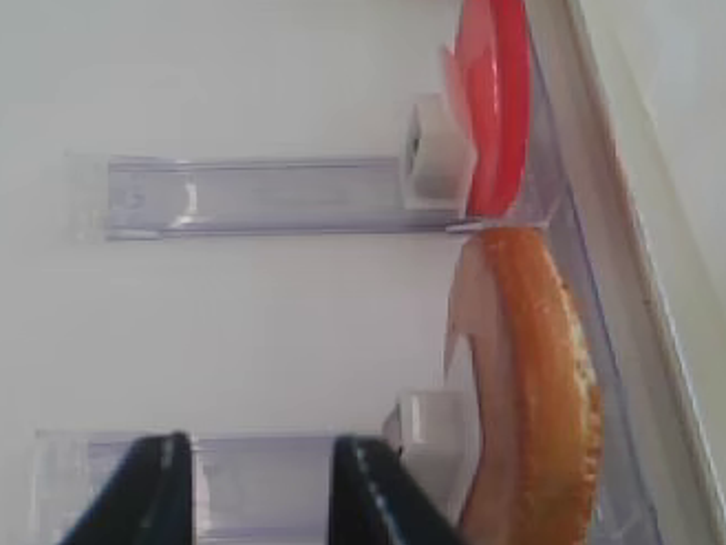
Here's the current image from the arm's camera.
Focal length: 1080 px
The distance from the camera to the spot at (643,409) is 357 millimetres.
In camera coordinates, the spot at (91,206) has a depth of 389 millimetres.
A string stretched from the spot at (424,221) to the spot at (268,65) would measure 99 millimetres.
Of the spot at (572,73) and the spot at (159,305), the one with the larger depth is the spot at (572,73).
